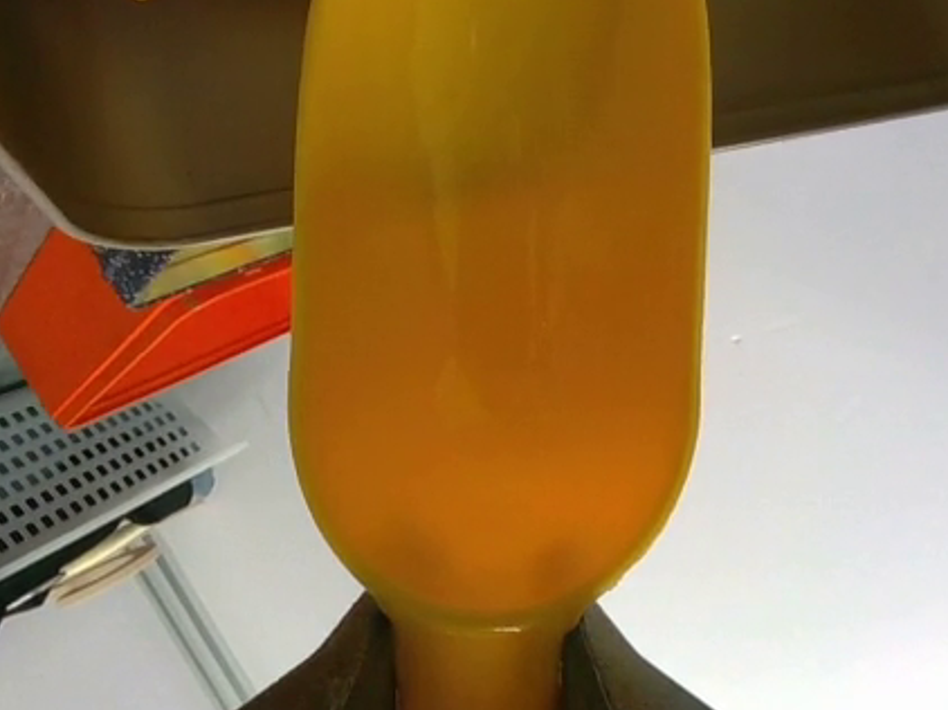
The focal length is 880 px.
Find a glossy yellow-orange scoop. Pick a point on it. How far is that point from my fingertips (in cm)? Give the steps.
Where the fingertips would meet: pixel (479, 567), depth ≈ 14.9 cm
Glossy yellow-orange scoop: pixel (502, 167), depth ≈ 9.5 cm
Forward = object depth − fingertip depth = 9.5 − 14.9 = -5.4 cm
Right of the fingertips ≈ 0.3 cm
Down from the fingertips ≈ -5.1 cm
Total distance = √(forward² + right² + down²) = √((-5.4)² + 0.3² + (-5.1)²) = 7.4 cm
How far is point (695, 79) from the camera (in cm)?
9.6
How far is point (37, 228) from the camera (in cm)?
33.0
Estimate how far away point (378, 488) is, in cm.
10.1
